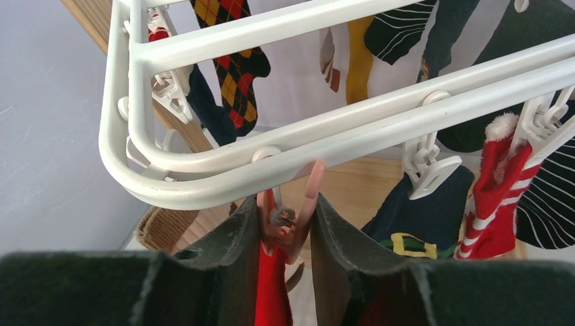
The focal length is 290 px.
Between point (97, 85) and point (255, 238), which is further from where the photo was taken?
point (97, 85)

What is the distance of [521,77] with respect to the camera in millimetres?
122

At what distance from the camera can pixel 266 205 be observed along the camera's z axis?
0.398 ft

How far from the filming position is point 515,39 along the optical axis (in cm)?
26.1

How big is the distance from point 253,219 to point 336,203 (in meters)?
0.517

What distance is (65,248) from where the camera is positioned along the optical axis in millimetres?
608

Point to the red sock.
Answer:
[271, 285]

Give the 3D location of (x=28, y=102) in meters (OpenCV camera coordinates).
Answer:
(-0.467, -0.109, 0.517)

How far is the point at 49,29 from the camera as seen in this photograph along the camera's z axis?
1.729 ft

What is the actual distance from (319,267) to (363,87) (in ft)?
1.578

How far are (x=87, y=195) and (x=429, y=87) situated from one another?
28.54 inches

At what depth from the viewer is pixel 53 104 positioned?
55.1 cm

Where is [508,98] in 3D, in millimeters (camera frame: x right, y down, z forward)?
(92, -27, 121)

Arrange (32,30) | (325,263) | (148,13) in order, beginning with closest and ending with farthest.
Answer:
(325,263) → (148,13) → (32,30)

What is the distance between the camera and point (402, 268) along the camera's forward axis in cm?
3.7

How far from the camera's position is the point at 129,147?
0.120m

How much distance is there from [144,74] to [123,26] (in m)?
0.057

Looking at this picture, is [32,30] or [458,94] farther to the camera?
[32,30]

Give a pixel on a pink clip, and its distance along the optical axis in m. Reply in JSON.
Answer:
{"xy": [289, 225], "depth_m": 0.131}
